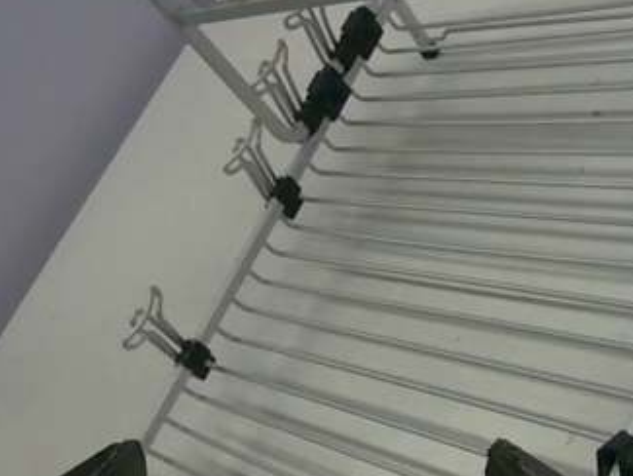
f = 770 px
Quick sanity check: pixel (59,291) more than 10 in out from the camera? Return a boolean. True
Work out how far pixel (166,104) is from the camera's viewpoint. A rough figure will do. 90 cm
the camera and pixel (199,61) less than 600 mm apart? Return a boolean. False
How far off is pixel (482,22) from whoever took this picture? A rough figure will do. 63 cm
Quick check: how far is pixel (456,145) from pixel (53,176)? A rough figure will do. 52 cm
